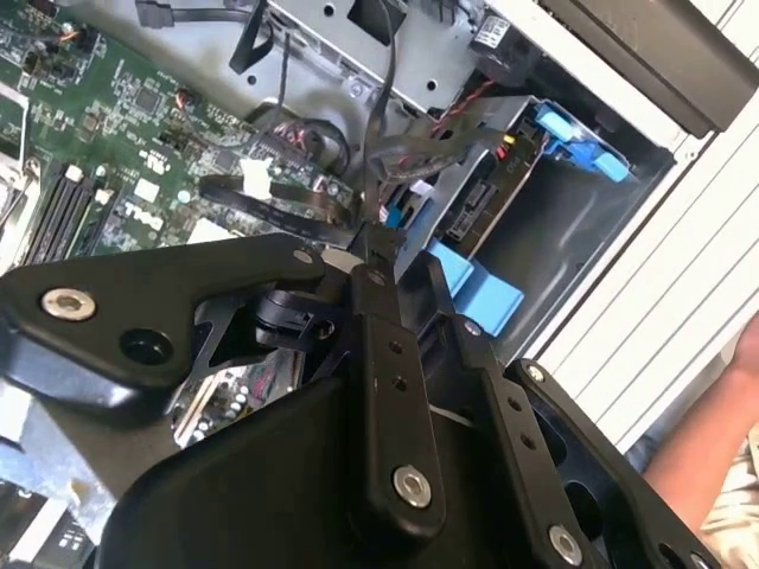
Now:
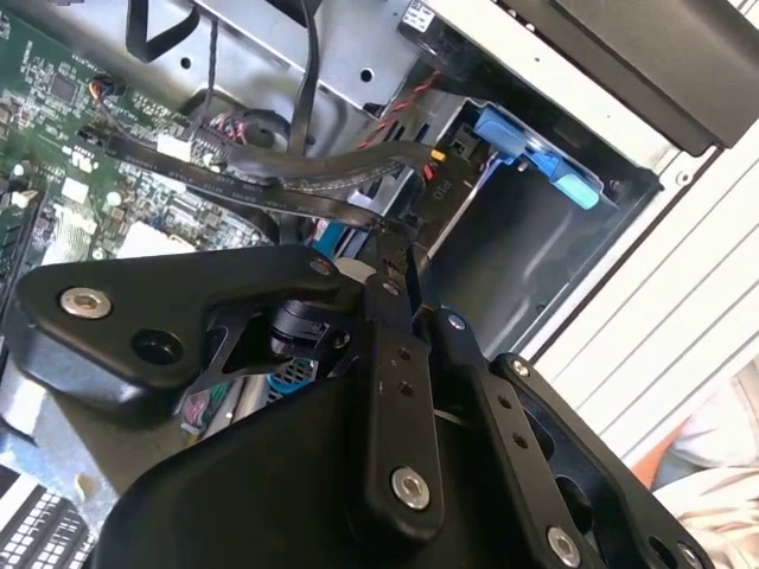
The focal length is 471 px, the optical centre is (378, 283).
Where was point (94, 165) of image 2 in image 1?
[166, 167]
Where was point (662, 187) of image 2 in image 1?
[675, 162]
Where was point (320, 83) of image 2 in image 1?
[393, 90]
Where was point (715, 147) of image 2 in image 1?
[713, 131]
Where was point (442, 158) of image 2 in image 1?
[512, 141]
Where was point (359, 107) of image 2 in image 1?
[424, 110]
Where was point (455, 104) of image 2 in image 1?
[520, 101]
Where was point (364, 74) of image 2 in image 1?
[430, 84]
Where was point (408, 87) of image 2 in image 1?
[464, 95]
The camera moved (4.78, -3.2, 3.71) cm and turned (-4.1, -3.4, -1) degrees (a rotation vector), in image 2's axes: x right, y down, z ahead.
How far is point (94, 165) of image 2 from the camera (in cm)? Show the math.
In image 1: (166, 167)
Lens distortion: small
Corrected for the turn = (166, 167) rotated by (4.1, 3.4, 1) degrees = (197, 130)
Shift in x = 197 − 94 = 103 px
Pixels from centre = 197 − 378 = -181 px
Depth = (focal length × move right − pixels from centre × move ahead) / shift = (471 × 4.78 − (-181) × 3.71) / 103 = (2251.38 − (-671.51)) / 103 = 2922.89 / 103 = 28.4 cm
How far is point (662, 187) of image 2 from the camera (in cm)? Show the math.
In image 1: (675, 162)
Lens distortion: small
Corrected for the turn = (675, 162) rotated by (4.1, 3.4, 1) degrees = (725, 125)
Shift in x = 725 − 662 = 63 px
Pixels from centre = 725 − 378 = 347 px
Depth = (focal length × move right − pixels from centre × move ahead) / shift = (471 × 4.78 − 347 × 3.71) / 63 = (2251.38 − 1287.37) / 63 = 964.01 / 63 = 15.3 cm
